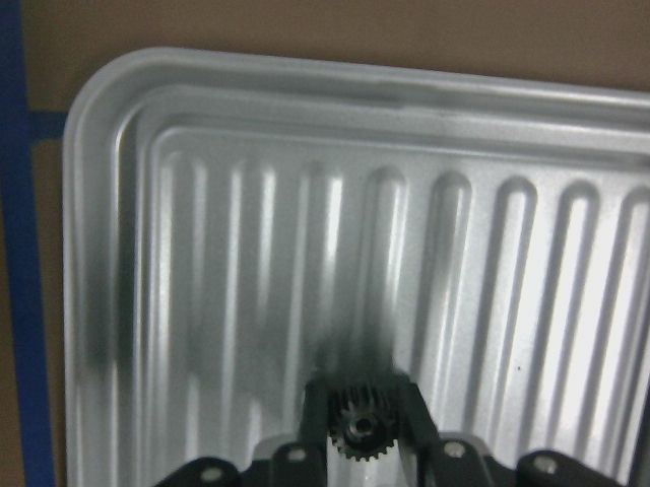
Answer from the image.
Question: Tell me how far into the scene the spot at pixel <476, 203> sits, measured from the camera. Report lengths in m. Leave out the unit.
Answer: 0.146

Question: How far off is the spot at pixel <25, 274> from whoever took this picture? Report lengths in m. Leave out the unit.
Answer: 0.145

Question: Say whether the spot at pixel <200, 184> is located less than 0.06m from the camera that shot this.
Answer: No.

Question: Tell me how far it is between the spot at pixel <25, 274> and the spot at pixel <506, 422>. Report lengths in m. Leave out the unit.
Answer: 0.163

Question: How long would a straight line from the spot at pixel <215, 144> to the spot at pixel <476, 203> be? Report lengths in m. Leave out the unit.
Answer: 0.081

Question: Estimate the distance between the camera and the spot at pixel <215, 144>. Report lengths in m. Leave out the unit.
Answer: 0.139

